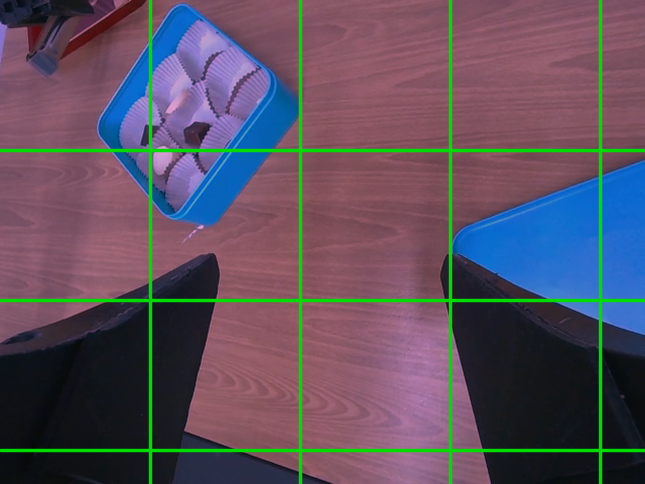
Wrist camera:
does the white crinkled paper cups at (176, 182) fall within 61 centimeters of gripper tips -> yes
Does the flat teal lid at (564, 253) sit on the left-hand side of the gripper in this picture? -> no
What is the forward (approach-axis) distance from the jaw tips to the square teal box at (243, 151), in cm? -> about 25.7 centimeters
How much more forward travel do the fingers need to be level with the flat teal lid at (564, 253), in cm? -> about 11.5 centimeters
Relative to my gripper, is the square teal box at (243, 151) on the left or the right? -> left
